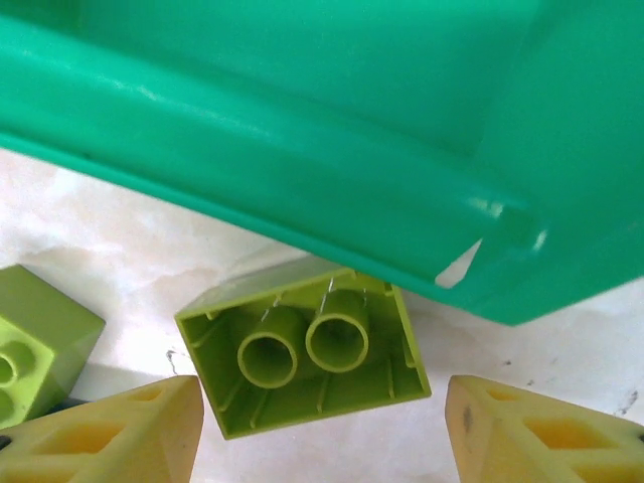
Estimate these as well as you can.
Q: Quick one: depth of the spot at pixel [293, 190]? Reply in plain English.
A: Maybe 6.1 centimeters.
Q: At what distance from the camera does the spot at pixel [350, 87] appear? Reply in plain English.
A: It's about 9.0 centimeters away.
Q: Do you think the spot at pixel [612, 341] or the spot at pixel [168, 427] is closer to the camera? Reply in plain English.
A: It's the spot at pixel [168, 427].
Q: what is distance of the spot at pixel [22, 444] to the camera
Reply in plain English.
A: About 6.1 centimeters.
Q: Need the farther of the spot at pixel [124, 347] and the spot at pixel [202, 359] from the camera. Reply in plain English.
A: The spot at pixel [124, 347], by depth.
